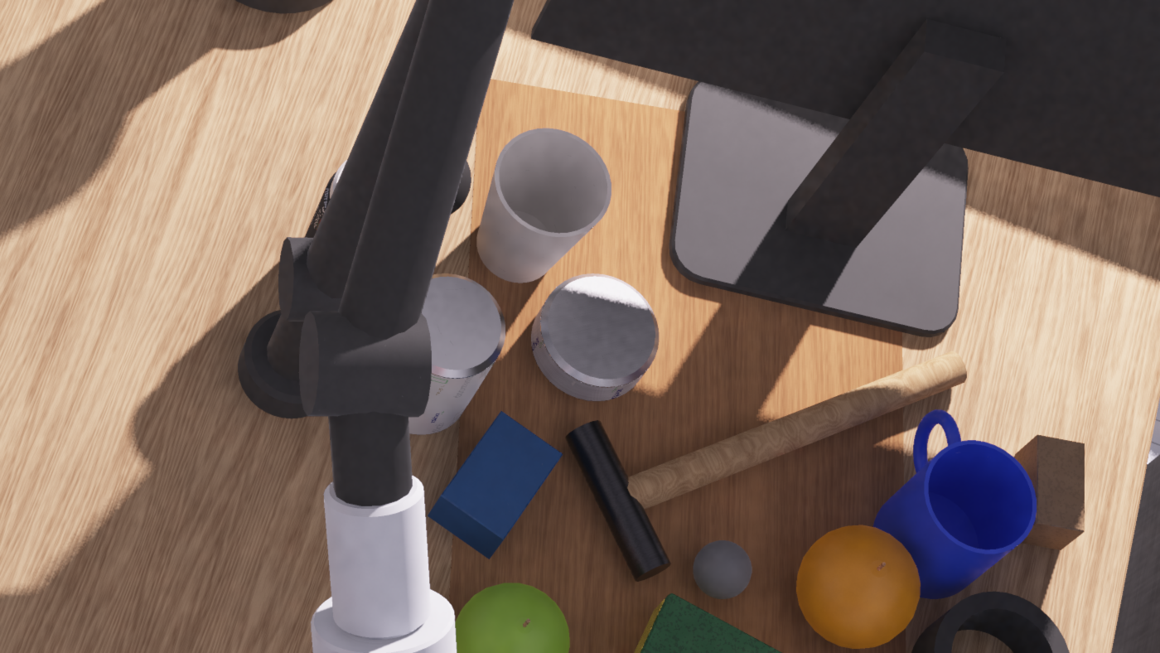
- Work out how far the block @ column 495, row 485 is from the camera's viewpoint.
- 1.87 metres or so.
- How far into the scene is the mug @ column 964, row 505, counting from the camera?
- It's 2.00 metres away.
- What is the range offset of point column 279, row 572 behind point column 368, row 582?
- by 0.41 metres
- need distance point column 579, row 146 to the block @ column 495, row 485
- That's roughly 0.24 metres.
